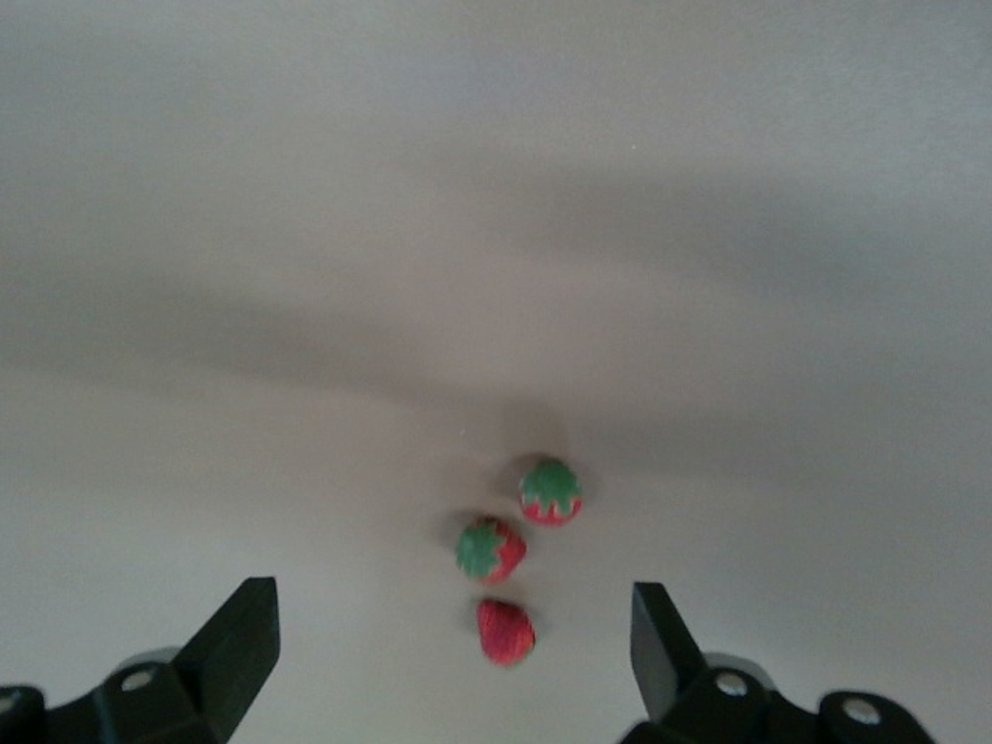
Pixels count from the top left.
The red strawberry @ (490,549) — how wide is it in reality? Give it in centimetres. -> Roughly 3.3 cm.
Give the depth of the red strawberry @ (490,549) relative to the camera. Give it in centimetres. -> About 30.8 cm from the camera.
